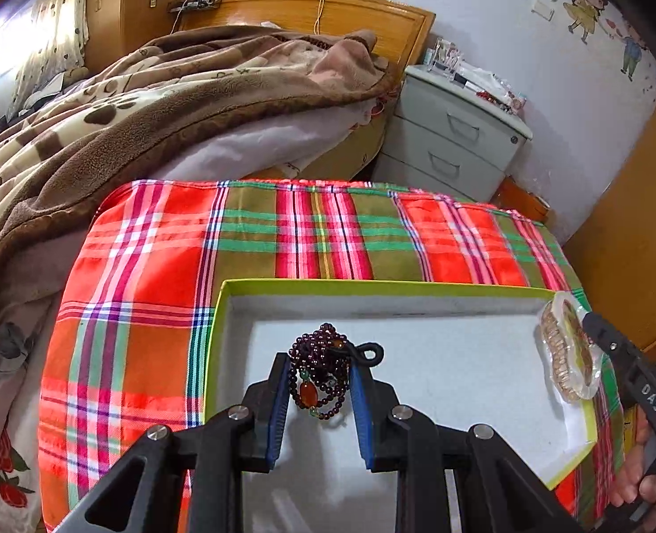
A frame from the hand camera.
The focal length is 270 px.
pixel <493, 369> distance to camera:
0.162 m
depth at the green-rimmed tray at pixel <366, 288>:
0.153 m
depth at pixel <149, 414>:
0.106 m
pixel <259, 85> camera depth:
0.383 m
